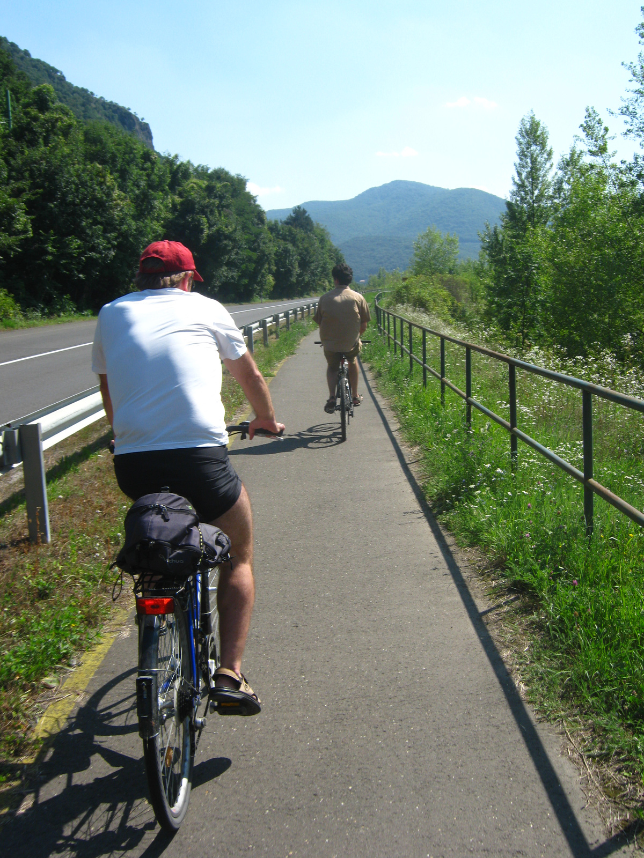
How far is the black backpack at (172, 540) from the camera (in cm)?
229.9
